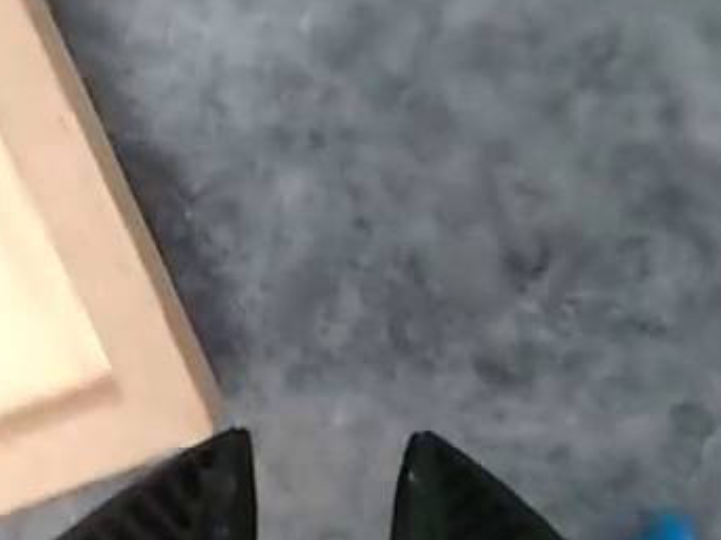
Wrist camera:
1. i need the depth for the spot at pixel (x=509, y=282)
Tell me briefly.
From the viewpoint of this photo, the spot at pixel (x=509, y=282) is 13.6 centimeters away.
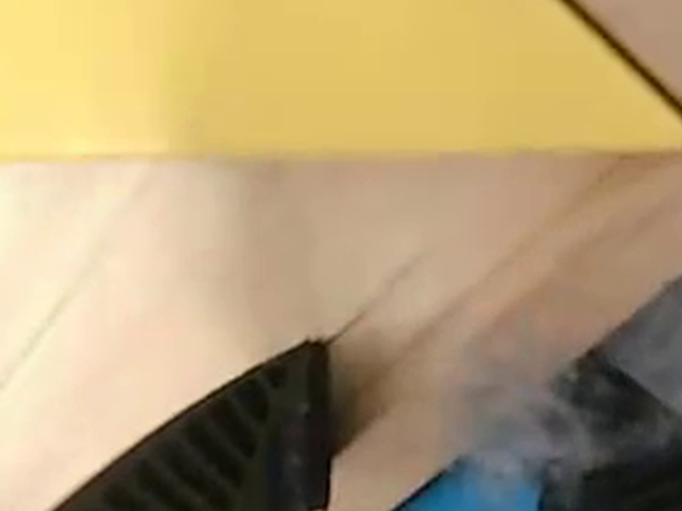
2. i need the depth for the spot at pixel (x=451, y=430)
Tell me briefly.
From the viewpoint of this photo, the spot at pixel (x=451, y=430) is 12.0 centimeters away.
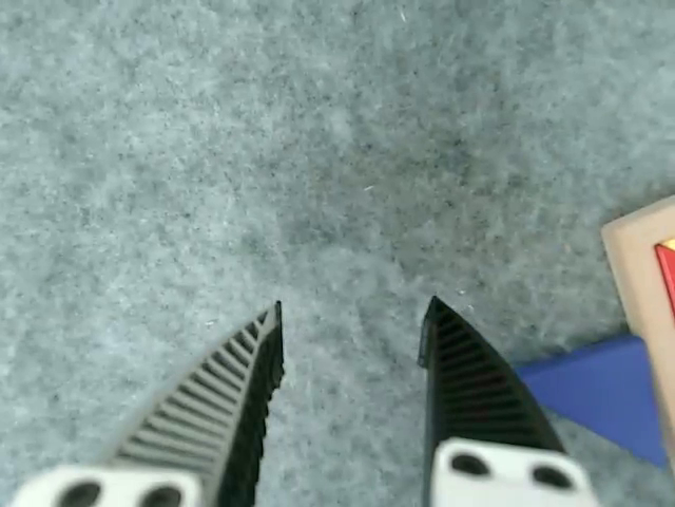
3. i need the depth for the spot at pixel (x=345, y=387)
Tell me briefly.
From the viewpoint of this photo, the spot at pixel (x=345, y=387) is 14.3 centimeters away.
